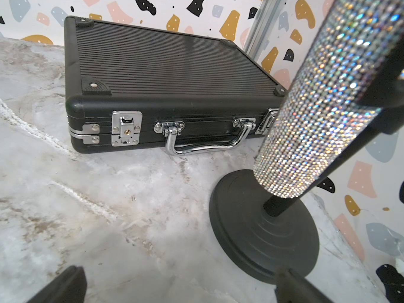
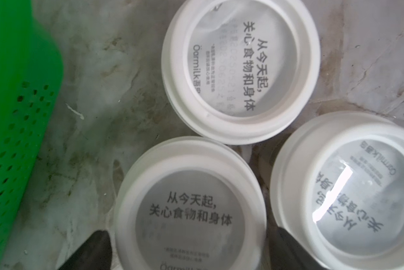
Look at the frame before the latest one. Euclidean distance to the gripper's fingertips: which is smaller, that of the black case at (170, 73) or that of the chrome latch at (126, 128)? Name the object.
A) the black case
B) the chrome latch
B
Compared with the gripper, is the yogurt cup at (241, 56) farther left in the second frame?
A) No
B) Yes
A
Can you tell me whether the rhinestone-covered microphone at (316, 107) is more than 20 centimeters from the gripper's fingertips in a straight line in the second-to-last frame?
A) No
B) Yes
A
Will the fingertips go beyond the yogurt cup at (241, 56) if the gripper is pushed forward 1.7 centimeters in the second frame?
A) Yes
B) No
B
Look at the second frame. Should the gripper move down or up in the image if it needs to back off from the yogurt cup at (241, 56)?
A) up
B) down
B
